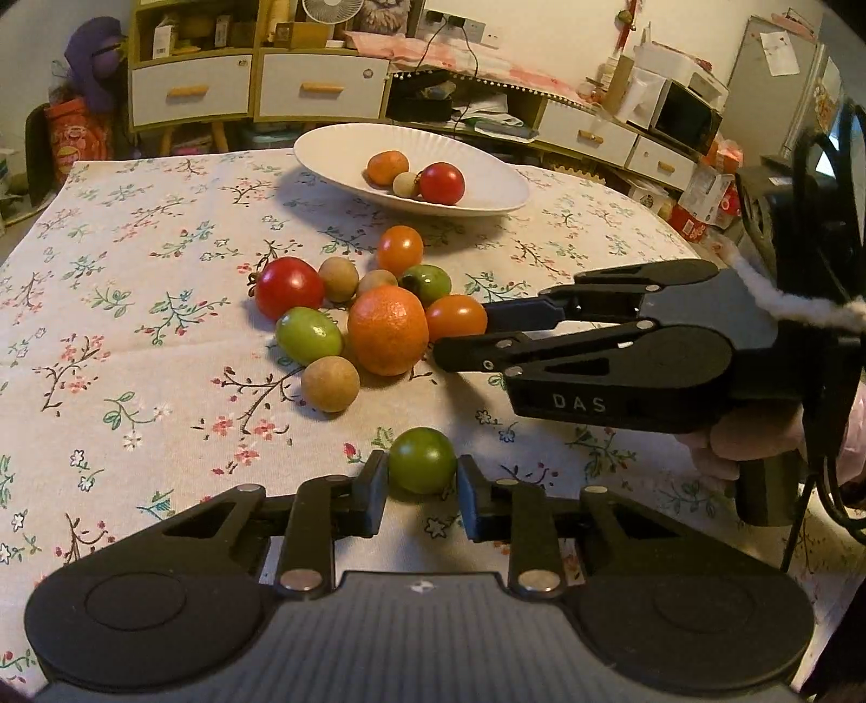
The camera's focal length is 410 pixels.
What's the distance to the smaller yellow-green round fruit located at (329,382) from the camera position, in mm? 166 millimeters
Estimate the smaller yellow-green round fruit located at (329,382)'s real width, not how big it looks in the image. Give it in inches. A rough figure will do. 1 inch
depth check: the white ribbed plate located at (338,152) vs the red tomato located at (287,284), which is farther the white ribbed plate
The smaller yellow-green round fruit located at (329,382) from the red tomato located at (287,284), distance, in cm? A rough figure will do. 6 centimeters
